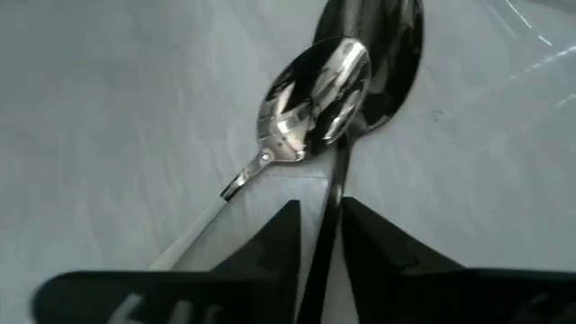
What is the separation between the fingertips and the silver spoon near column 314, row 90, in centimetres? 4cm
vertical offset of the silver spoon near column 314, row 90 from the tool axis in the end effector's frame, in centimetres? 4cm up
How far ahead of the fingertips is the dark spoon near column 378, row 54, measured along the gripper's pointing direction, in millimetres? 13mm
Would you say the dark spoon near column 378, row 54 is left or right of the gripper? Right
